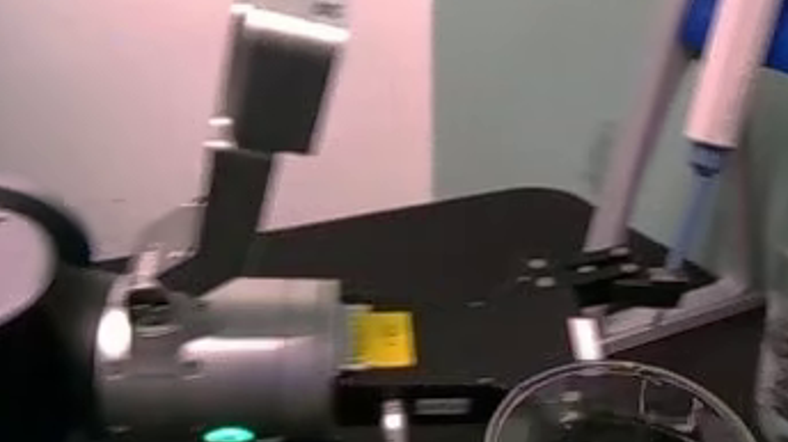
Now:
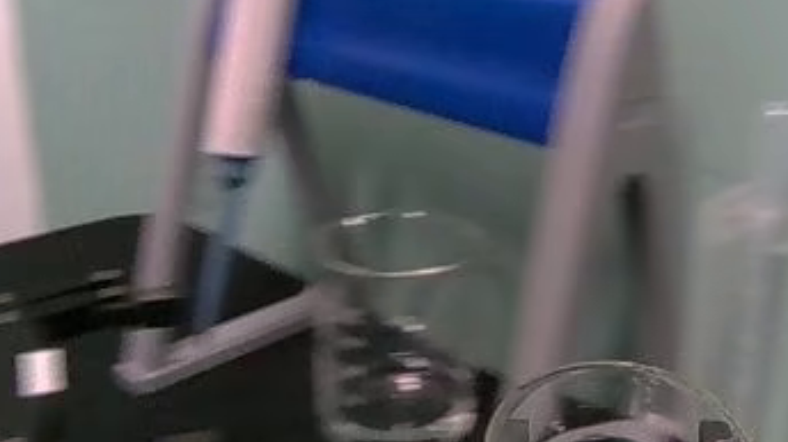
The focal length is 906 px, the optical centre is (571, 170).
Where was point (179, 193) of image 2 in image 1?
[634, 174]
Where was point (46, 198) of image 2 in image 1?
[441, 164]
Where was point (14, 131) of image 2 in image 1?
[421, 102]
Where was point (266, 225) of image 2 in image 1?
[670, 212]
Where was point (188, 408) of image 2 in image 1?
hidden
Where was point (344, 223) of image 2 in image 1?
out of view
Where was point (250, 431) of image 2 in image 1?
hidden
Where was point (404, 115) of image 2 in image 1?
out of view
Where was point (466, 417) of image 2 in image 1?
out of view
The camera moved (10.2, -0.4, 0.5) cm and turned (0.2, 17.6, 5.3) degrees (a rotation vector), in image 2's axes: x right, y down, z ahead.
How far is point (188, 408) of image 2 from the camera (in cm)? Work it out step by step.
Same point in image 1: hidden, so can't triangulate
Depth ≈ 52.7 cm
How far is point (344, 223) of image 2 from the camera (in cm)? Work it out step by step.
Same point in image 1: out of view, so can't triangulate
Depth ≈ 52.1 cm
